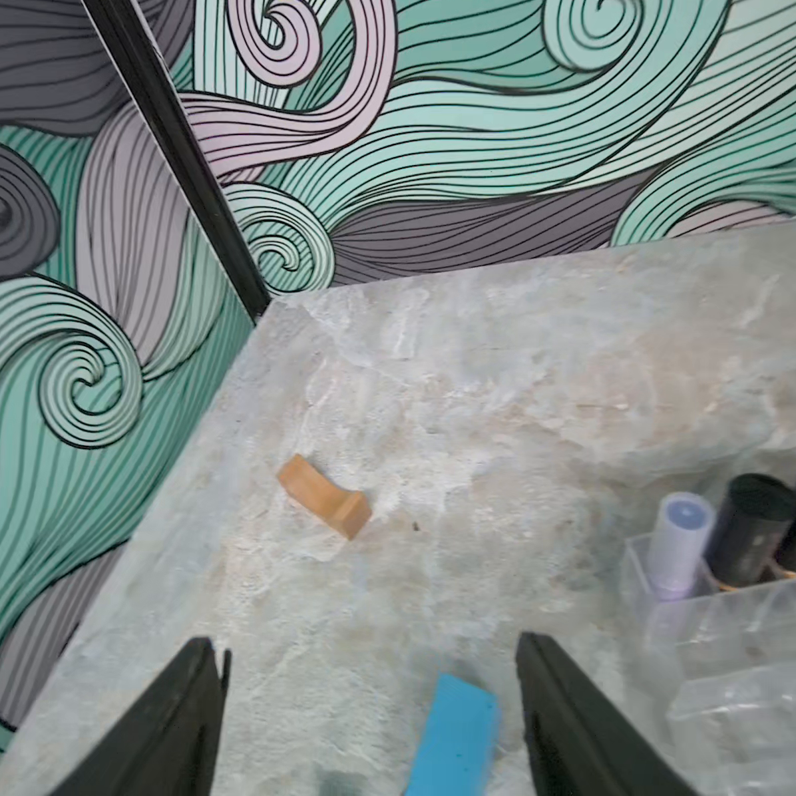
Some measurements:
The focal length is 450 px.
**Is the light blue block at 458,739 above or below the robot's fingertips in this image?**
Below.

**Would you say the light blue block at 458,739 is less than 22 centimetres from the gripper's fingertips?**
Yes.

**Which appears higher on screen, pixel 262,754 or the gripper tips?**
The gripper tips.

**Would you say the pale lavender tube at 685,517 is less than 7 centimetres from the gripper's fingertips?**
No.

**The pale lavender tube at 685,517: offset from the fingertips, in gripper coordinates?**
11.8 centimetres right, then 2.3 centimetres down, then 6.9 centimetres forward.

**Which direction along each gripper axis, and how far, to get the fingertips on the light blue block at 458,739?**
4.0 centimetres right, then 12.8 centimetres down, then 5.3 centimetres forward.

